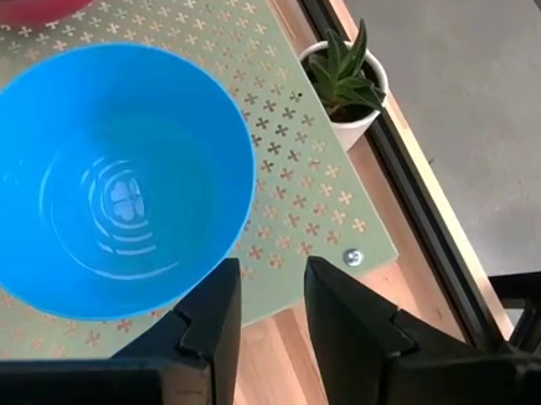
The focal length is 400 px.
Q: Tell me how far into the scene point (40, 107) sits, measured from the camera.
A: 6.9 in.
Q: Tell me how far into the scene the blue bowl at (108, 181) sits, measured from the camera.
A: 7.9 in.
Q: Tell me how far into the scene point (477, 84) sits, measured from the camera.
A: 55.7 in.
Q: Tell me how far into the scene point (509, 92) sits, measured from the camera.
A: 56.1 in.
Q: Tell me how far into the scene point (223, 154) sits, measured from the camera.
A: 7.4 in.
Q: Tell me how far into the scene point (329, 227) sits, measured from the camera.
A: 8.4 in.
